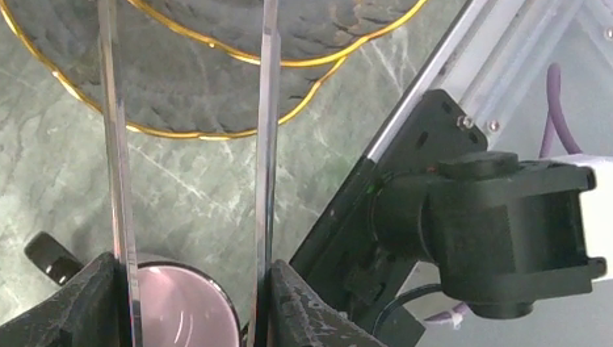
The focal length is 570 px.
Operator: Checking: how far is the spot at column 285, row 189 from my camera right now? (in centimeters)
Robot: About 39.8 cm
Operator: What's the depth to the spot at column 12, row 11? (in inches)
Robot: About 11.1 in
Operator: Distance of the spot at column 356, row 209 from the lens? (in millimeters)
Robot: About 417 mm
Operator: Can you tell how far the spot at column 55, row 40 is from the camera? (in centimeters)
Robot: About 30.6 cm
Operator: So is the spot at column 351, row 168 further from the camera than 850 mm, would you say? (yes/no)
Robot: No
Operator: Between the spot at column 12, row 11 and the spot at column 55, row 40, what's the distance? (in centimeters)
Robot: About 2.9 cm
